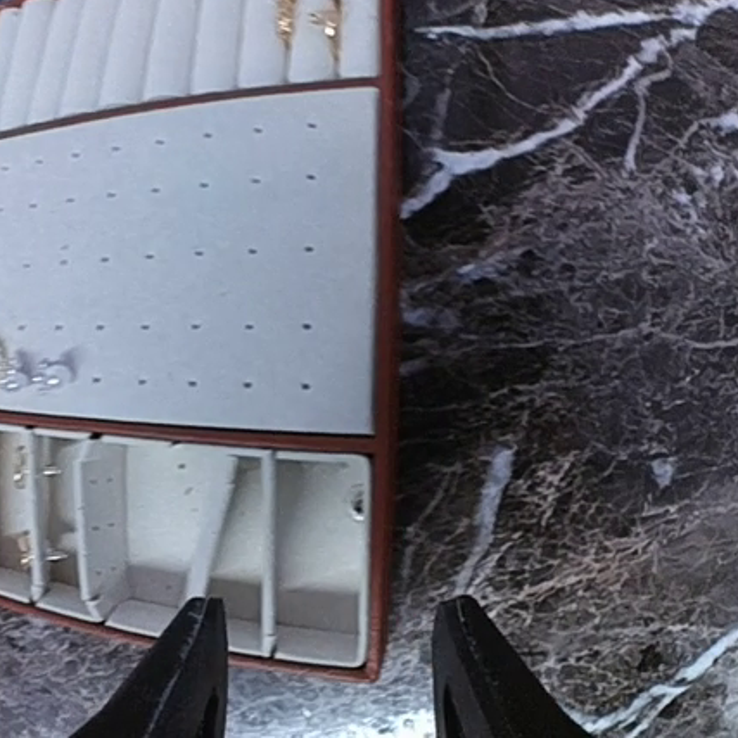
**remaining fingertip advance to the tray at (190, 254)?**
about 78 millimetres

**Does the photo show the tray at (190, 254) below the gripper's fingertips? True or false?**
false

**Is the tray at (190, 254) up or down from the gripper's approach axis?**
up

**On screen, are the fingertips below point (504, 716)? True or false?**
false

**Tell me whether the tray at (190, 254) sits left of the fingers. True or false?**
true

